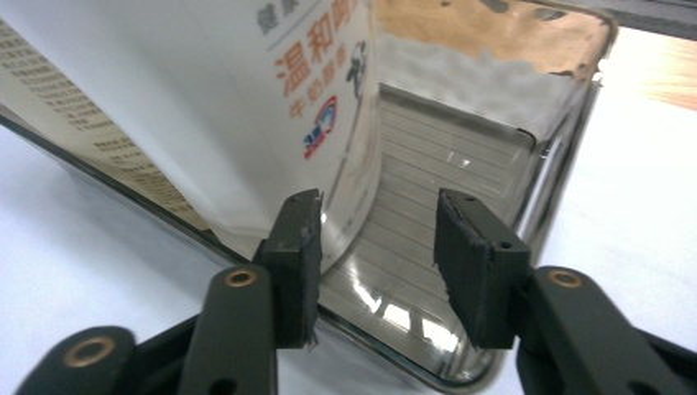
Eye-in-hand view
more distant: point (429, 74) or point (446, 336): Point (429, 74).
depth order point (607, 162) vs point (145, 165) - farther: Point (607, 162).
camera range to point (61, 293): 186 millimetres.
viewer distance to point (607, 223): 175 millimetres.
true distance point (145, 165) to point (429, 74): 157 millimetres.
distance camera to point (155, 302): 178 millimetres.
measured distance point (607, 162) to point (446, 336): 130 millimetres.
